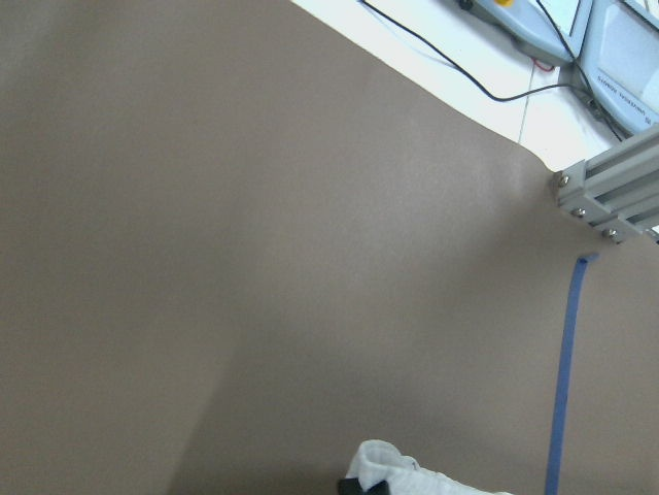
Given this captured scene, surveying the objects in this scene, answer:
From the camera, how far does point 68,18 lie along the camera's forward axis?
251 millimetres

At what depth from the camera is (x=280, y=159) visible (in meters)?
0.278

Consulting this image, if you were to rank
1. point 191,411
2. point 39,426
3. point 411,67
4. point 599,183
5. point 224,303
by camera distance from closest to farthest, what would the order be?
point 39,426
point 191,411
point 224,303
point 599,183
point 411,67

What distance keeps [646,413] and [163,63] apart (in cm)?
39.0

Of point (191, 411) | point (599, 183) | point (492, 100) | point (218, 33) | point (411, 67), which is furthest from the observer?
point (492, 100)

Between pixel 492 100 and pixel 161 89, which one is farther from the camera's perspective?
pixel 492 100

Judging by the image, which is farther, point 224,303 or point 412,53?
point 412,53

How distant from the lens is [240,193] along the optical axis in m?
0.262

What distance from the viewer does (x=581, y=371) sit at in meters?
0.322

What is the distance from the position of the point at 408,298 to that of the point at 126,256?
156mm

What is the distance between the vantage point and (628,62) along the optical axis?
0.617 metres

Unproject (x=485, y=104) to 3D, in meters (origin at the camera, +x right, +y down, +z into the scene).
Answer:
(0.172, -0.161, 0.529)

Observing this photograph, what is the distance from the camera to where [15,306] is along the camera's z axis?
0.204m

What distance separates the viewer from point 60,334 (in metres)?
0.207

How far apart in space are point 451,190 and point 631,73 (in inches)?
18.05

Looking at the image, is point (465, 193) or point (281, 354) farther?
point (465, 193)

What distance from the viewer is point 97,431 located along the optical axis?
20.2 centimetres

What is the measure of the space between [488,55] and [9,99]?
1.625ft

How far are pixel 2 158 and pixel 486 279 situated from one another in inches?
10.88

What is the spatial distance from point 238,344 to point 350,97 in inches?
6.91

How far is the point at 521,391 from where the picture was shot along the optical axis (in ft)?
0.974

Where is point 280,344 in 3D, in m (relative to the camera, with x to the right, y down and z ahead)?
(-0.025, 0.048, 0.244)

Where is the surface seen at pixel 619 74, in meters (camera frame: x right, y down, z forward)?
(0.364, -0.221, 0.600)
